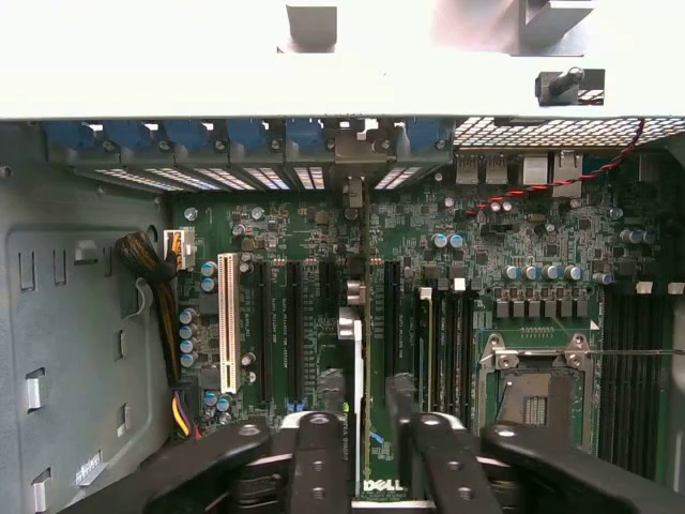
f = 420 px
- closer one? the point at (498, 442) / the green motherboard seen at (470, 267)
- The point at (498, 442)
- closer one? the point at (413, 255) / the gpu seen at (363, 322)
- The gpu seen at (363, 322)
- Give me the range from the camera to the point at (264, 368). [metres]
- 0.266 metres
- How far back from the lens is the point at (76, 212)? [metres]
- 0.174 metres
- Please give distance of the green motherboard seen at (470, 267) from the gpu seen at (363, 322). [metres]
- 0.097 metres
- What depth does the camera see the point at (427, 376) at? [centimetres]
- 26.8 centimetres
